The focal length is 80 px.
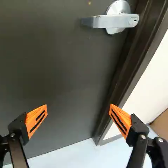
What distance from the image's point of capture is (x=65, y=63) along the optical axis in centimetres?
28.6

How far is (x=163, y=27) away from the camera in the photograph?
241 millimetres

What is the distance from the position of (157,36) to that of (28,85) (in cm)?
42.9

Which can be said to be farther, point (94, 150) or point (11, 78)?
point (94, 150)

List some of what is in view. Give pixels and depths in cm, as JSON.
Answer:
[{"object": "lever handle", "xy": [112, 21], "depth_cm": 20.2}, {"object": "shut door", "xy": [31, 70], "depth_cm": 25.8}]

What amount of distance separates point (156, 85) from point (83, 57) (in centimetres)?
42.0

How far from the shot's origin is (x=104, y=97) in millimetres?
501

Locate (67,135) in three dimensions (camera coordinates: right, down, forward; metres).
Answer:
(-0.134, 0.408, 0.627)

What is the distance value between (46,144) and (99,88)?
604 millimetres

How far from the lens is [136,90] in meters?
0.409

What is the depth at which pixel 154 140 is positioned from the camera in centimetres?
10.8

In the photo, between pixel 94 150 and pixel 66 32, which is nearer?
pixel 66 32

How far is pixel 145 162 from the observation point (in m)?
0.685

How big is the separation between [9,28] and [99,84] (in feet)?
1.200

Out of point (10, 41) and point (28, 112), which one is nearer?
point (10, 41)

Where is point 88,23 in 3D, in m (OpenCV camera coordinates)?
(0.011, -0.144, 0.207)

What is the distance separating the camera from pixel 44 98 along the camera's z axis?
339 millimetres

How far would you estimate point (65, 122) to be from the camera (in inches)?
19.81
